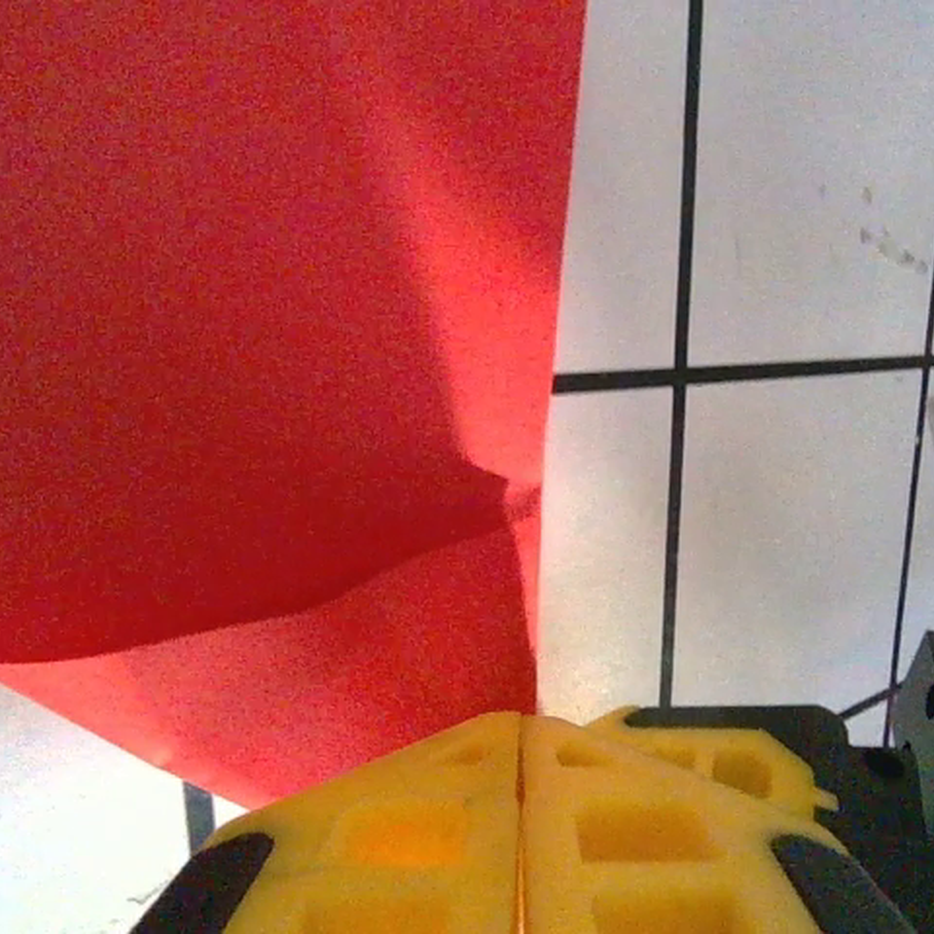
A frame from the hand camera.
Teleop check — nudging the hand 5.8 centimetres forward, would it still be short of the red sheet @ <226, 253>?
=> No
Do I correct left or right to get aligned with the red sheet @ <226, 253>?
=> That's left.
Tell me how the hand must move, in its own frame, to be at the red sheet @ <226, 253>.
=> You'd move 3.9 centimetres to the left, 5.3 centimetres up and 3.6 centimetres forward.
